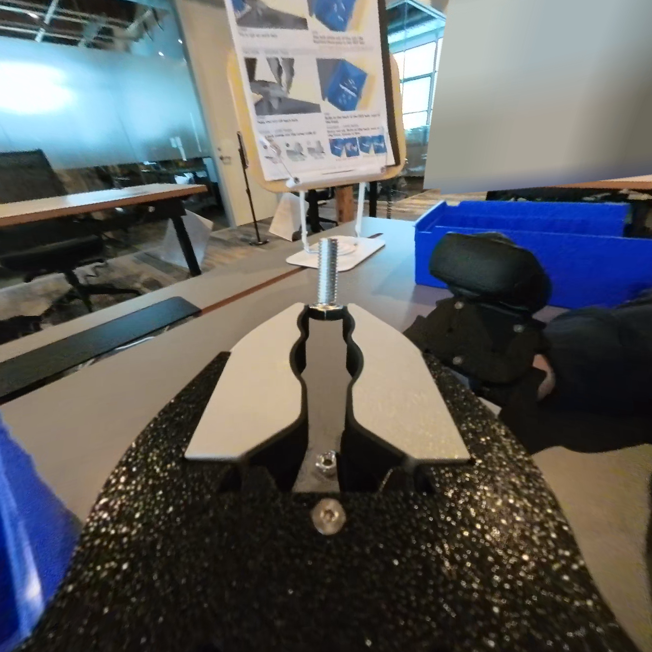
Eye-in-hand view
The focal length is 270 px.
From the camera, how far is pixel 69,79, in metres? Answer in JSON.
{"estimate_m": 2.45}
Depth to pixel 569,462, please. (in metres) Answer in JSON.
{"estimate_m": 0.21}
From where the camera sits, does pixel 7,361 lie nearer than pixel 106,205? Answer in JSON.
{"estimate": true}
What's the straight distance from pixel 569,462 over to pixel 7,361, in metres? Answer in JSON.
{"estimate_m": 0.65}
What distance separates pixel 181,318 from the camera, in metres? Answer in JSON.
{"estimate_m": 0.44}
